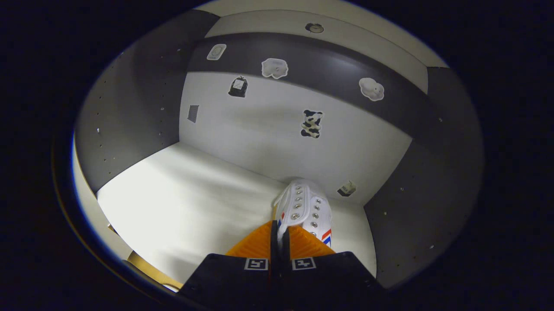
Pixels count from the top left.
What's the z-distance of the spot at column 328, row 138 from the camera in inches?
8.5
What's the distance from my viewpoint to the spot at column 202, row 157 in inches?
11.0
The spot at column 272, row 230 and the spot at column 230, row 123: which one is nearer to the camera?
spot at column 272, row 230
